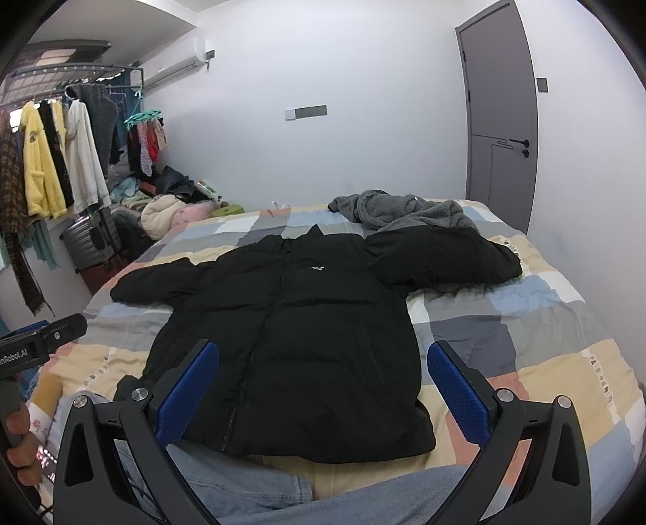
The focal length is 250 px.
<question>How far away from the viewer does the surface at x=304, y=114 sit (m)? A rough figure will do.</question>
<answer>1.71</answer>
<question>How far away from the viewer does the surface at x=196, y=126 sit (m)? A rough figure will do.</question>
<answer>1.75</answer>
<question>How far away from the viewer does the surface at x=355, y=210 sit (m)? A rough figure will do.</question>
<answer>0.95</answer>
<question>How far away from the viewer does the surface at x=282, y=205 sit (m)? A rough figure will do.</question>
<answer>2.14</answer>
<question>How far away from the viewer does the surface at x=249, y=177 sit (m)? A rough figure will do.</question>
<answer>2.01</answer>
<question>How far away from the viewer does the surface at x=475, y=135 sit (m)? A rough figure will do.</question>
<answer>1.52</answer>
